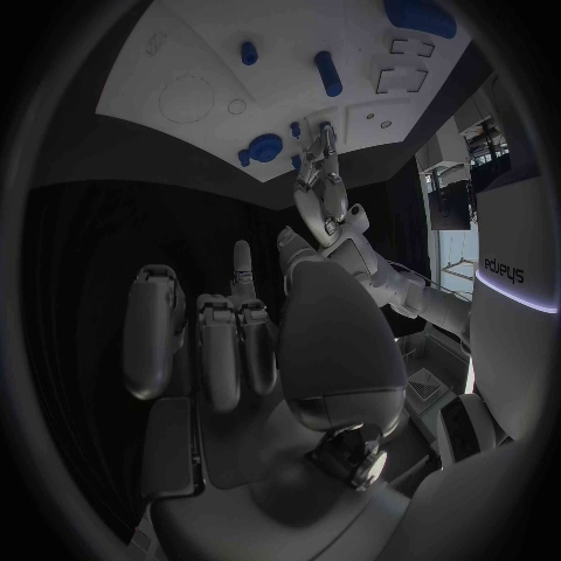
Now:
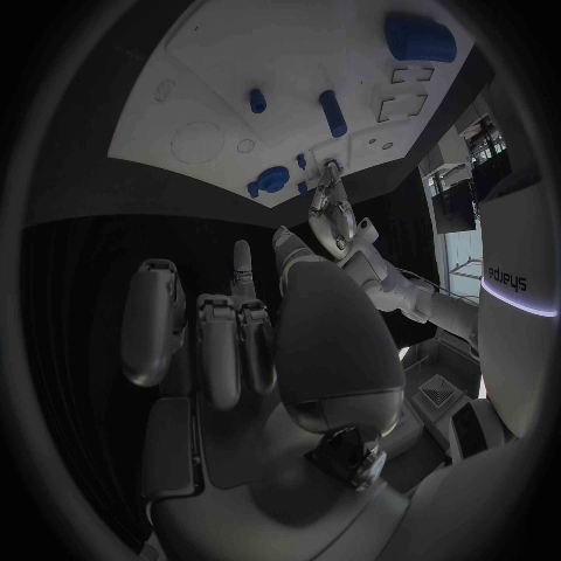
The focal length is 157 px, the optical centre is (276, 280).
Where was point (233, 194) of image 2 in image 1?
[223, 162]
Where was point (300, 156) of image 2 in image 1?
[295, 124]
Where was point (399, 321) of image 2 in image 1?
[388, 312]
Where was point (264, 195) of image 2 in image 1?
[255, 165]
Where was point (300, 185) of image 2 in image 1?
[294, 158]
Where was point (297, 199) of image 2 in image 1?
[290, 174]
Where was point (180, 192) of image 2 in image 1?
[168, 156]
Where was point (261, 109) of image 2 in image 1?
[252, 60]
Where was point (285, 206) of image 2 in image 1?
[278, 182]
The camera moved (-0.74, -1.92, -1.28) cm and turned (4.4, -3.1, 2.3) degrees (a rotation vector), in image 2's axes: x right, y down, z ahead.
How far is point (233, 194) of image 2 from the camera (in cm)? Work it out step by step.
Same point in image 1: (223, 162)
Lens distortion: too large to triangulate
Depth by eye ≈ 29.6 cm
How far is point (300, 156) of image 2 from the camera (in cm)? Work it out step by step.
Same point in image 1: (295, 124)
Lens distortion: too large to triangulate
Depth by eye ≈ 22.7 cm
